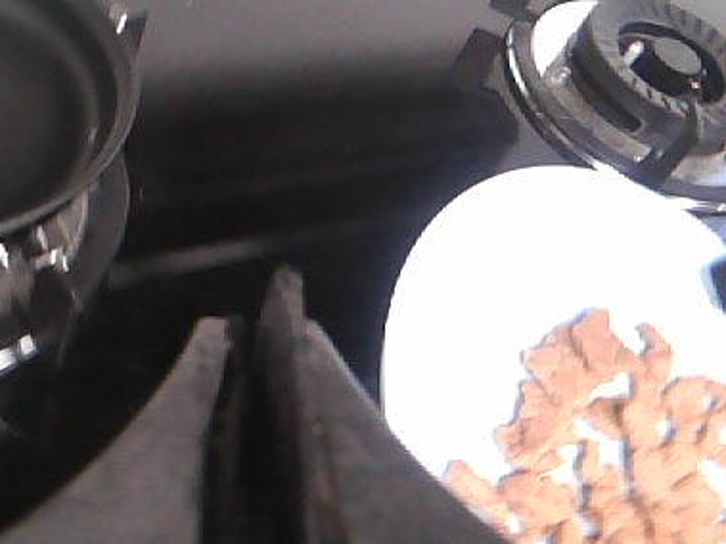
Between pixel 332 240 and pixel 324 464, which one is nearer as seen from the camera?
pixel 324 464

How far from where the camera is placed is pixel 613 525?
34.8cm

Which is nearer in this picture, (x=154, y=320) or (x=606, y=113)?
(x=154, y=320)

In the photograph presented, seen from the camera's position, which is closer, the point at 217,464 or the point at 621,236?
the point at 217,464

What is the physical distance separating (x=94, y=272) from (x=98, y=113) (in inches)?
2.80

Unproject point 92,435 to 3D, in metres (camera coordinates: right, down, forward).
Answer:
(-0.100, 0.061, 0.349)

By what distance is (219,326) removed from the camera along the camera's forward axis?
0.381 feet

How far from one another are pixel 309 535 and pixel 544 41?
0.545 metres

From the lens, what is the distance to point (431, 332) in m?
0.343

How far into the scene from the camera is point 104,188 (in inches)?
15.63

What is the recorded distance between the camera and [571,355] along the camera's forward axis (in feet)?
1.209

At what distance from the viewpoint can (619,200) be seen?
0.385 metres

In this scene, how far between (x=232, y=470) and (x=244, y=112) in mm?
389

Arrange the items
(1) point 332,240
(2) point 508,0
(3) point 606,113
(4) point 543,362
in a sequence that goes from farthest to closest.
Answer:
(2) point 508,0, (3) point 606,113, (1) point 332,240, (4) point 543,362

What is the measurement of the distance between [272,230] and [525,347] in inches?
4.95

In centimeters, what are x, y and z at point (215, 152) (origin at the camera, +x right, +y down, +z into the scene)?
(-7.0, -5.7, 44.1)

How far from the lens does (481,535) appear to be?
74 mm

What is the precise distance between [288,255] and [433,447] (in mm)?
124

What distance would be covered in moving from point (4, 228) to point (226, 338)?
0.624 ft

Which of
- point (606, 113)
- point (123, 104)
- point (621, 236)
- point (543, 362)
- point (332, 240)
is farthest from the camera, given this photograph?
point (606, 113)

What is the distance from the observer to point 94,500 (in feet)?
0.243

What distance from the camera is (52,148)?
0.330 m

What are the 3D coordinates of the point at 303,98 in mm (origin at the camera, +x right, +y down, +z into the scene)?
(-31, -90, 484)
